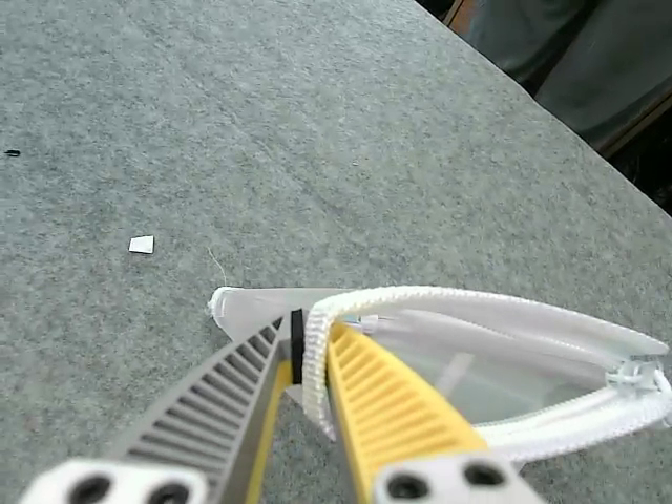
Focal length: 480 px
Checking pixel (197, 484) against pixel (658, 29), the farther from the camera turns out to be pixel (658, 29).
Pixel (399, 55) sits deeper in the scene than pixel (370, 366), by 0.349 m.
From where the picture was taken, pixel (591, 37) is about 0.955 m away.
